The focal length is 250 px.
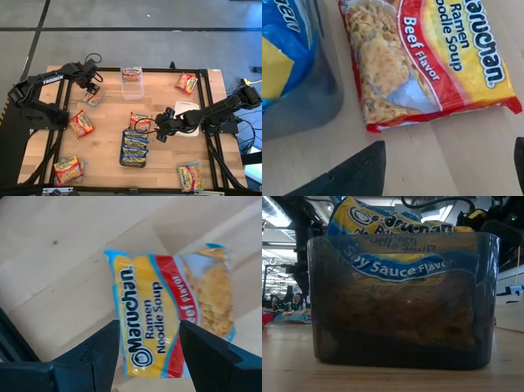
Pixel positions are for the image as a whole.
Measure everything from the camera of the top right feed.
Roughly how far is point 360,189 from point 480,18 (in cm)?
15.7

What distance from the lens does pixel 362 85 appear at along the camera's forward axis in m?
0.171

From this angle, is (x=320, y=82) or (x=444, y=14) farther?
(x=444, y=14)

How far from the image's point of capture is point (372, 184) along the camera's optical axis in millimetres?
86

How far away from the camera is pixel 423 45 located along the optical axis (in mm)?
177

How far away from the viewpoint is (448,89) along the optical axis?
0.167 m

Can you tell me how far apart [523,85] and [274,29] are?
0.175 m

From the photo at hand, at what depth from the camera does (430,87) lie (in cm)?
16.7

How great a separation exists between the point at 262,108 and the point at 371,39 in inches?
3.30

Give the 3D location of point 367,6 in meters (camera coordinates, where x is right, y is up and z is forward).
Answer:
(-0.018, 0.066, 0.189)

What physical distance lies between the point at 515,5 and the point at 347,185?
0.217m

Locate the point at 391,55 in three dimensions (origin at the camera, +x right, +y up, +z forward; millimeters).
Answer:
(0, 29, 174)

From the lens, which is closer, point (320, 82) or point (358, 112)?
point (320, 82)

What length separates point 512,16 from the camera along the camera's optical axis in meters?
0.211

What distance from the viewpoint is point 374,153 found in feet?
0.299

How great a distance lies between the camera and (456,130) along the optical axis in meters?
0.185
